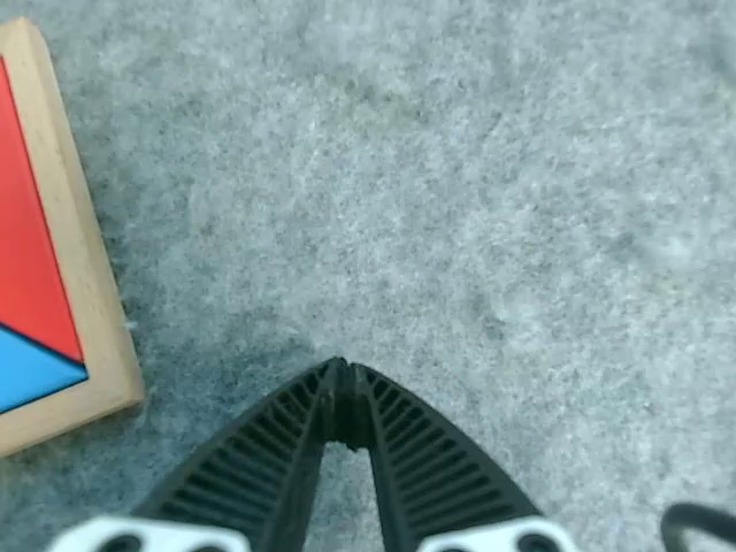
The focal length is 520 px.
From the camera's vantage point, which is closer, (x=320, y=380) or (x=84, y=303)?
(x=320, y=380)

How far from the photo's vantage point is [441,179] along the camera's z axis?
14.2cm

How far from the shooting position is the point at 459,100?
145 mm

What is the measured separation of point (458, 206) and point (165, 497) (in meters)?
0.096

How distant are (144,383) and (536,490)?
0.350 ft

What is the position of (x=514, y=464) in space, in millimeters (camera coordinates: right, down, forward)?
(33, 47, 129)

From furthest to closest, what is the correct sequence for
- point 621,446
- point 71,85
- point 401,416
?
point 71,85
point 621,446
point 401,416

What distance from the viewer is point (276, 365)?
0.456ft

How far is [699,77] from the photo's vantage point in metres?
0.139

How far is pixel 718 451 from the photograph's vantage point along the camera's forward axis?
0.407ft

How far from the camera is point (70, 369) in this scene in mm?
136

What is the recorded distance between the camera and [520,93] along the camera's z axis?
0.469ft

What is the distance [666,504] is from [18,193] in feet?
0.614

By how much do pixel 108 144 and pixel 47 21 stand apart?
0.050 metres

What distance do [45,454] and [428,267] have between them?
0.117 meters

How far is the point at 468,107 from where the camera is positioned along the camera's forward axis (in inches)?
5.68

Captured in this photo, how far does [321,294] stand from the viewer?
0.461 feet

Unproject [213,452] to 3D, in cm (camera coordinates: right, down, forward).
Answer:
(-3.0, 3.1, 9.2)

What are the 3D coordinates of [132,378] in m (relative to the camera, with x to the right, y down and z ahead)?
(-0.066, 0.027, 0.138)

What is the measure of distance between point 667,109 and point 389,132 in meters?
0.074

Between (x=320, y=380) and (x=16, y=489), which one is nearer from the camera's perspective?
(x=320, y=380)

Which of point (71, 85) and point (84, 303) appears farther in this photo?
point (71, 85)

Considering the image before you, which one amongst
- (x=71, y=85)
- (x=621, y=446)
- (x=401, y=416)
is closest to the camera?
(x=401, y=416)
